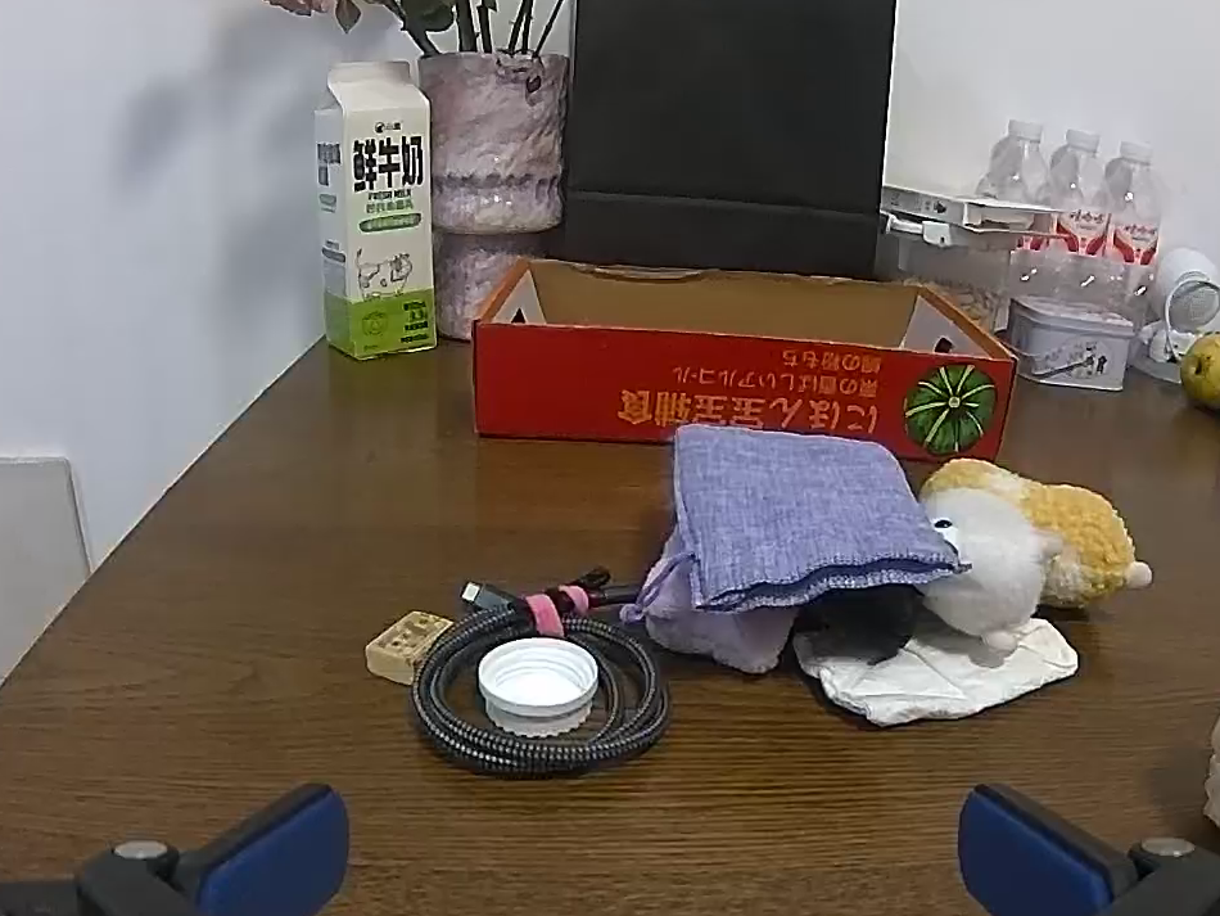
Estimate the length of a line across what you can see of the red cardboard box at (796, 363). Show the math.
Real span ≈ 32.3 cm
Edge pixels: (474, 346), (1014, 375)
Span in the image = √((1014 - 474)² + (375 - 346)²) = 541 px
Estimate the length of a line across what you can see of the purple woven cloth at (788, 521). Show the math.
Real span ≈ 9.2 cm
Edge pixels: (677, 517), (932, 527)
Span in the image = √((932 - 677)² + (527 - 517)²) = 255 px
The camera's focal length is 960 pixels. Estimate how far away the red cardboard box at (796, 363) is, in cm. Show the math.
Distance from the camera = focal length · real span / span in the image = 960 · 32.3 / 541 = 57.3 cm
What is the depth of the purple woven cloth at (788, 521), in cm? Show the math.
Distance from the camera = focal length · real span / span in the image = 960 · 9.2 / 255 = 34.6 cm
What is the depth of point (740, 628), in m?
0.346
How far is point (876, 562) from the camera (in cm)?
30.9
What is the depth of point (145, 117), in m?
0.767
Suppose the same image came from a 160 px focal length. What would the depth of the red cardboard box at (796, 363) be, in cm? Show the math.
Distance from the camera = focal length · real span / span in the image = 160 · 32.3 / 541 = 9.6 cm
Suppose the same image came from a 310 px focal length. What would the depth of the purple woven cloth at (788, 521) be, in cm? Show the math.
Distance from the camera = focal length · real span / span in the image = 310 · 9.2 / 255 = 11.2 cm
